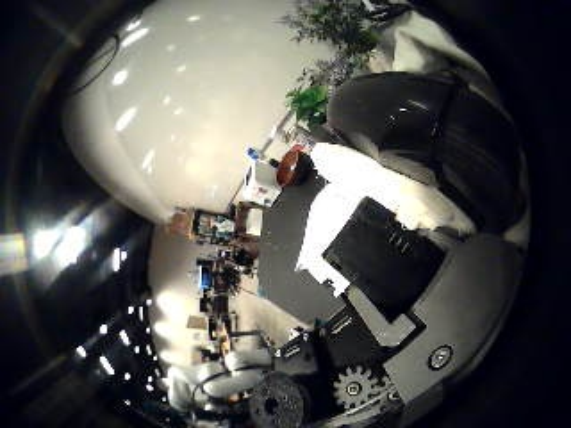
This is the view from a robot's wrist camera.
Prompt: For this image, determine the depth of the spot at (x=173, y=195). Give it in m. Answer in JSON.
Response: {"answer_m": 1.63}

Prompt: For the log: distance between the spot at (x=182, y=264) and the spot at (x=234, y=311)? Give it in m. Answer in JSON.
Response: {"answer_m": 2.72}

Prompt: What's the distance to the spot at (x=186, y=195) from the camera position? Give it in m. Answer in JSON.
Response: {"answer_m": 1.62}

